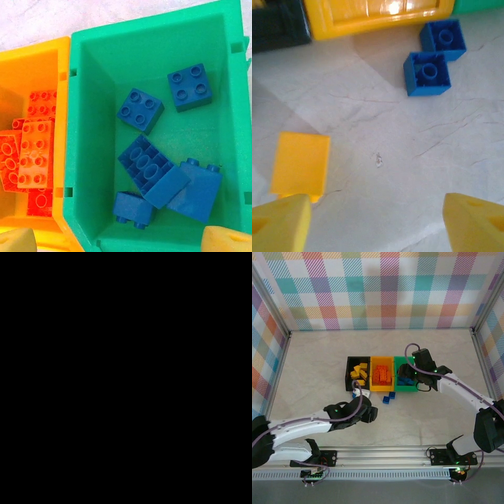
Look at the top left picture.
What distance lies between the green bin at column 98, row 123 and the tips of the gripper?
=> 4.9 inches
